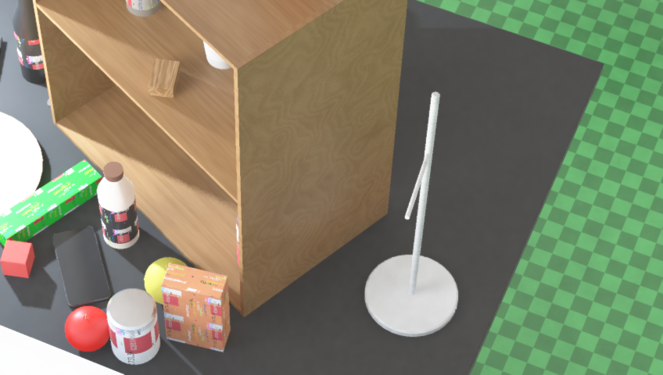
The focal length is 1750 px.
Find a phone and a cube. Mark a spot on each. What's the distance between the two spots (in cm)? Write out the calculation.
Phone: at (81, 266), depth ~ 277.0 cm
Cube: at (17, 258), depth ~ 273.7 cm
Difference across the image ~ 9.6 cm
Depth difference = 277.0 - 273.7 = 3.3 cm
Distance = sqrt(difference across the image**2 + depth difference**2) = sqrt(9.6**2 + 3.3**2) = 10.2 cm
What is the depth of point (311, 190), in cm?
260.8
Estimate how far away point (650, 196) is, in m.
3.925
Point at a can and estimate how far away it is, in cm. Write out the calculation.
Position in the image: (133, 326)
Edges: (109, 329), (157, 323)
Apparent span = sqrt((157 - 109)**2 + (329 - 323)**2) = 48 px
Real span ~ 7.2 cm
Depth = focal length * real span / apparent span = 1750 * 7.2 / 48 = 262.5 cm
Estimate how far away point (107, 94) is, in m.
2.971
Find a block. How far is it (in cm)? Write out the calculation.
Position in the image: (164, 78)
Edges: (159, 96), (168, 60)
Apparent span = sqrt((168 - 159)**2 + (96 - 60)**2) = 37 px
Real span ~ 5.7 cm
Depth = focal length * real span / apparent span = 1750 * 5.7 / 37 = 269.6 cm
